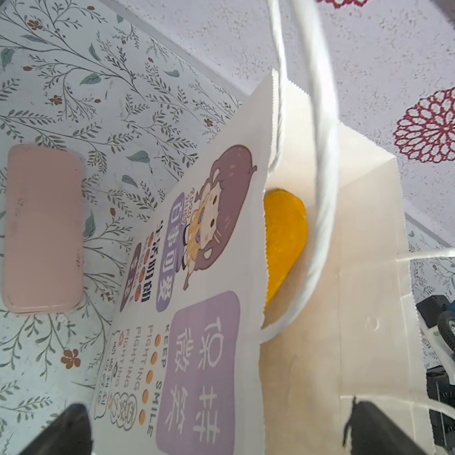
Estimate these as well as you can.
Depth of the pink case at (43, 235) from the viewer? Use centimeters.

Looks like 31.9 centimeters.

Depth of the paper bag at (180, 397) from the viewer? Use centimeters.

Looks like 15.9 centimeters.

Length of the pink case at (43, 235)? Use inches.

6.4 inches, roughly.

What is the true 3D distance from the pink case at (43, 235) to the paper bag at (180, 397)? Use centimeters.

That's roughly 23.7 centimeters.

